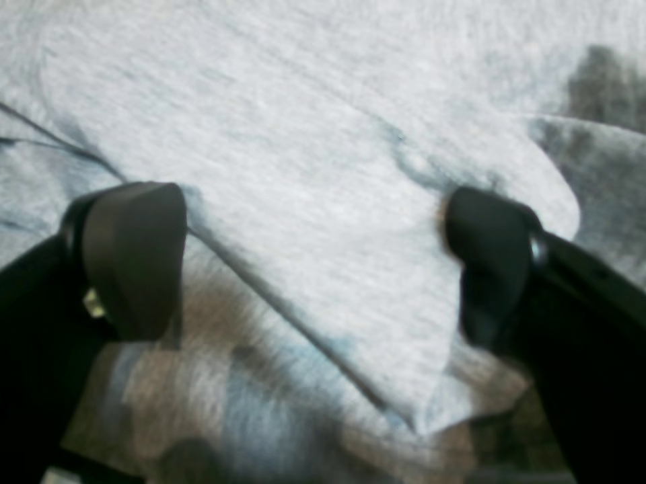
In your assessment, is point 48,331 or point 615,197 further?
point 615,197

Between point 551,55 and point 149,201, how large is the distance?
0.363ft

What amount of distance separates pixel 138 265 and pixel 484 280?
71mm

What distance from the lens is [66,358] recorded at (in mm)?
64

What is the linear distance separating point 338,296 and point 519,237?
0.039 m

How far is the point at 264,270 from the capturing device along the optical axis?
0.287 ft

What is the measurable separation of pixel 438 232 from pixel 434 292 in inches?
0.66

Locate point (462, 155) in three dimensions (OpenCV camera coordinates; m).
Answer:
(0.035, -0.022, 0.093)

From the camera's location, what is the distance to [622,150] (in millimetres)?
90

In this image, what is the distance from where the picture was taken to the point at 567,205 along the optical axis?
94 millimetres

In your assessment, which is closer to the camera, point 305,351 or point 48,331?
point 48,331

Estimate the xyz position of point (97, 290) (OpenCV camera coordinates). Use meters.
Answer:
(-0.041, 0.009, 0.066)

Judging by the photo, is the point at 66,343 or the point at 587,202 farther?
the point at 587,202

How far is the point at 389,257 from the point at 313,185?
27 mm

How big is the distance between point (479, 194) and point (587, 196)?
3.6cm

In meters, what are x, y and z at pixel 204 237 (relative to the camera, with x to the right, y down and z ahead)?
(-0.030, -0.001, 0.094)

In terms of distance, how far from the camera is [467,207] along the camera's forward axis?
0.281 feet

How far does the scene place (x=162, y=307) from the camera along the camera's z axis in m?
0.083

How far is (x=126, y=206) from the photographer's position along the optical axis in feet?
0.226

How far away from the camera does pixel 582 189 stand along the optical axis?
97 millimetres

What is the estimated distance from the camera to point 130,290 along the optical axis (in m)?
0.070
